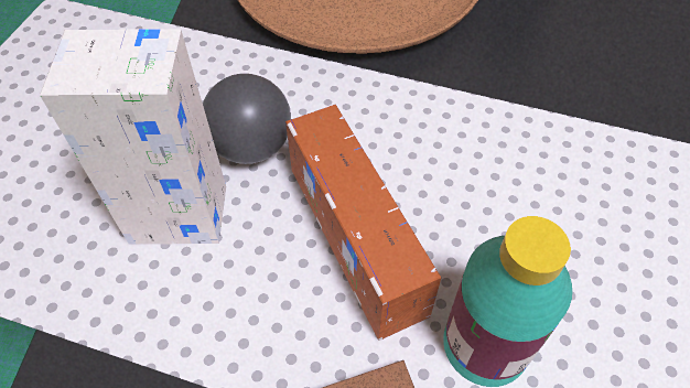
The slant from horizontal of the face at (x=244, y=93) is 10°.
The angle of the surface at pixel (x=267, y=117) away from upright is 39°.
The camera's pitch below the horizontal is 56°.
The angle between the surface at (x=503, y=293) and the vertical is 29°.
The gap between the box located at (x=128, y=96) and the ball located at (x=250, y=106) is 0.3 inches.
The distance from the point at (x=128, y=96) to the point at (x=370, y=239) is 6.2 inches.
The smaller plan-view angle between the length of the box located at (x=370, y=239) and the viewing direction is 24°.
